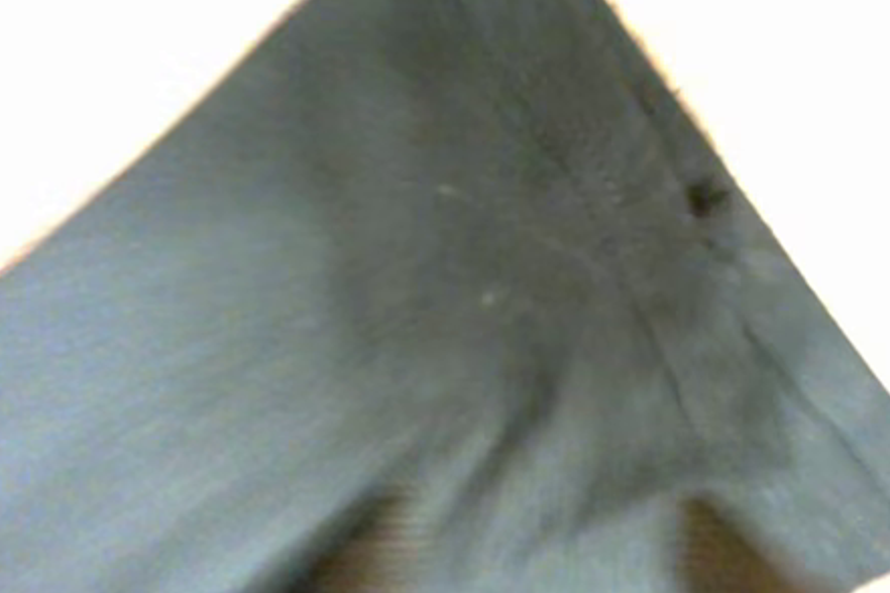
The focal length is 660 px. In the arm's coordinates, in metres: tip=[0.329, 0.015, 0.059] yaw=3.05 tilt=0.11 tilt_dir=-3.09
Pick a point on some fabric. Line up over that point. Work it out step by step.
Fabric: pixel (428, 283)
Going straight down, the gripper lands at: (512, 324)
Gap right in the image ≈ -0.018 m
Gap up in the image ≈ 0.011 m
Image right, in the arm's axes = (cos(yaw), sin(yaw)) = (cos(3.05), sin(3.05)) = (-0.996, 0.091)
Image up, in the arm's axes = (-sin(yaw), cos(yaw)) = (-0.091, -0.996)
Move = gap right × image right + gap up × image up = -0.018 × (-0.996, 0.091) + 0.011 × (-0.091, -0.996) = (0.017, -0.013) m
Target = tip + move = (0.329, 0.015) + (0.017, -0.013) = (0.346, 0.002) m
Distance to move = √(0.017² + (-0.013)²) = 0.021 m
Lined up before the move (within 0.02 m)? 0.021 ≥ 0.02, so no
